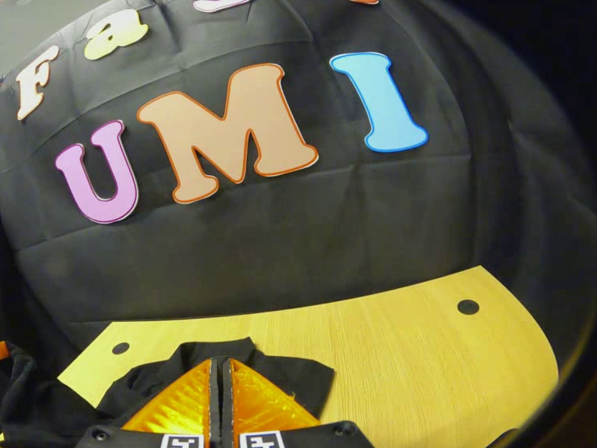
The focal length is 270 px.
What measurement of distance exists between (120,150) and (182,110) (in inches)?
7.95

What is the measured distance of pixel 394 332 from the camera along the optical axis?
0.459 meters

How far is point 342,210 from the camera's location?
59.0 cm

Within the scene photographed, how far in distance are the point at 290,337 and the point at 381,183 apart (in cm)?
41.6

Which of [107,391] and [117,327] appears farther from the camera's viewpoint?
[117,327]

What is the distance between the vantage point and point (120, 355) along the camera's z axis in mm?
468

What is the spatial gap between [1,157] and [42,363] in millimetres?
1009

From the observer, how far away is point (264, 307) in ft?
2.159

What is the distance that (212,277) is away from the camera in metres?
0.636

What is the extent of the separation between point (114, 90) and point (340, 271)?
0.764m

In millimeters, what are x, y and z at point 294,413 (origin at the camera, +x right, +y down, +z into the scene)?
(6, 80, 79)

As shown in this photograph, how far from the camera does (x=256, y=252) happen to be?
618mm

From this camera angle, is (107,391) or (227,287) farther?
(227,287)

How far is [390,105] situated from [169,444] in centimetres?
65.3

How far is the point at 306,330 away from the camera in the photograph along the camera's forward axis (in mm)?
521

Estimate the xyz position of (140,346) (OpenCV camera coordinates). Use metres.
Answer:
(-0.377, 0.344, 0.508)

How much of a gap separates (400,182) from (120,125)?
66.8 centimetres

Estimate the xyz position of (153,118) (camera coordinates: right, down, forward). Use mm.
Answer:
(-300, -294, 506)

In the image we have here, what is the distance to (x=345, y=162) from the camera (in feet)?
1.840

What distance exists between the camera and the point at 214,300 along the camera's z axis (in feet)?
2.146
